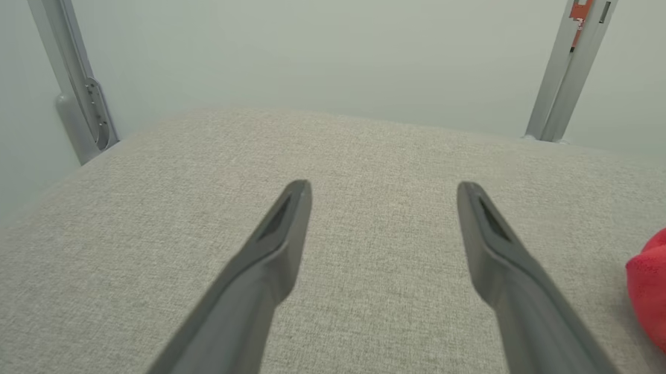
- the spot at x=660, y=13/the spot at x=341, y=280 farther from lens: The spot at x=660, y=13.
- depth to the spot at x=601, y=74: 23.5 in.
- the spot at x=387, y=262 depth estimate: 9.5 in.
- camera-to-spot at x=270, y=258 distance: 3.2 in.
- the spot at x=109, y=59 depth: 32.9 in.
